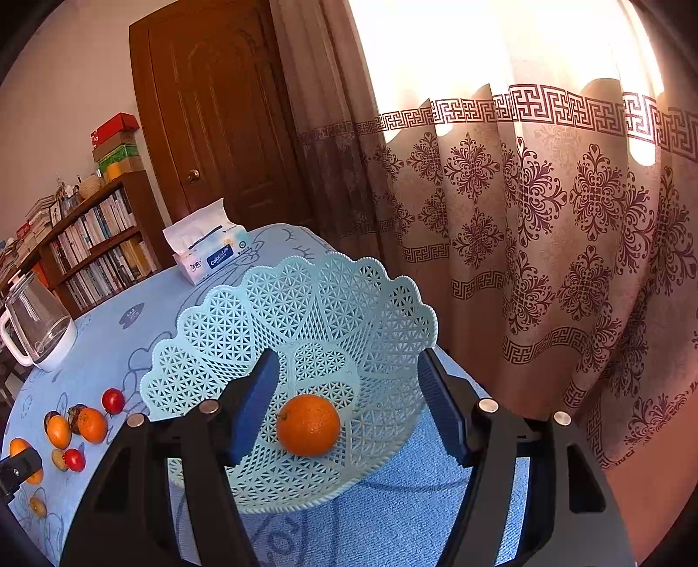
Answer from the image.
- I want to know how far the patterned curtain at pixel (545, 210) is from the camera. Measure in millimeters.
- 261 millimeters
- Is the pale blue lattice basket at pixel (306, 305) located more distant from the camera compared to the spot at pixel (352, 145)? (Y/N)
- N
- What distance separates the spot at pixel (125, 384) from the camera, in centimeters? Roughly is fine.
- 22 centimeters
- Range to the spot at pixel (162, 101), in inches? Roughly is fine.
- 35 inches
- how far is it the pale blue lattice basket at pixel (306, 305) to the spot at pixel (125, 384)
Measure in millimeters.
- 247 millimeters
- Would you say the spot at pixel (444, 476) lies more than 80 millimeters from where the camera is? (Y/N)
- Y
